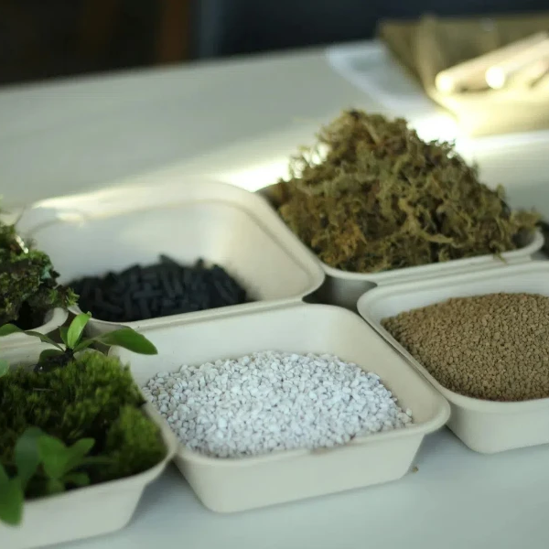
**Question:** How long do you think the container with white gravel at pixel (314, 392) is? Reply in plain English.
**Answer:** Roughly 6.0 inches at its longest.

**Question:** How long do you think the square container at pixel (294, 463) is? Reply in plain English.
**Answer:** Roughly 5.8 inches at its longest.

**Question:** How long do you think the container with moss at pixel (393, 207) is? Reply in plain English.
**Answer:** Roughly 5.9 inches at its longest.

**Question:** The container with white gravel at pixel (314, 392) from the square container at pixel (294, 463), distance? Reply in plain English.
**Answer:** About 2.5 inches apart.

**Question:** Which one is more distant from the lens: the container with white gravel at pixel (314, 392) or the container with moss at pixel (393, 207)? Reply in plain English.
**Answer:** That would be the container with moss.

